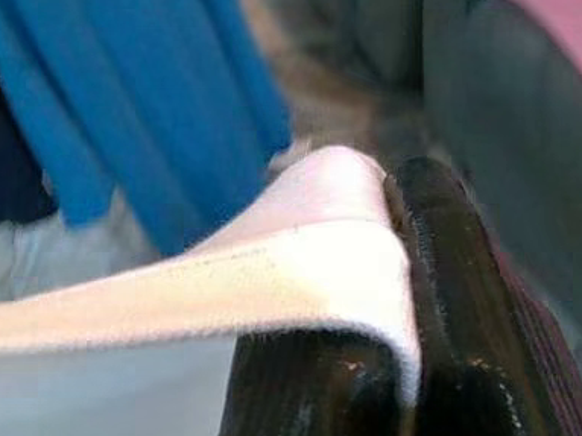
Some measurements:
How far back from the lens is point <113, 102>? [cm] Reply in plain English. 64.2 cm or so.
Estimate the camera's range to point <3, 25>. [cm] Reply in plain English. The camera is 53.0 cm from point <3, 25>.
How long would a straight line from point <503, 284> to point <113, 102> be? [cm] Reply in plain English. It comes to 62.8 cm.
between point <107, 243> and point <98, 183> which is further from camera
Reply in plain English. That would be point <107, 243>.
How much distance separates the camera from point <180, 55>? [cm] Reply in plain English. Estimated at 72.1 cm.
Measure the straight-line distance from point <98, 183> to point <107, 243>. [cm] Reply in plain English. approx 43.7 cm
